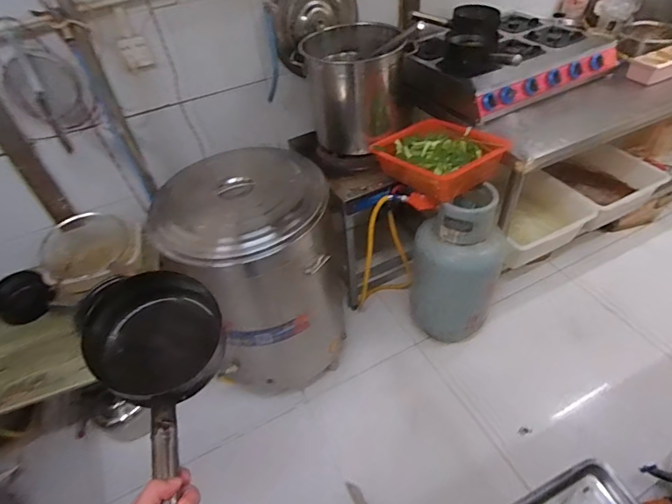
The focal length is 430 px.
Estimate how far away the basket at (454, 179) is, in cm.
145.7
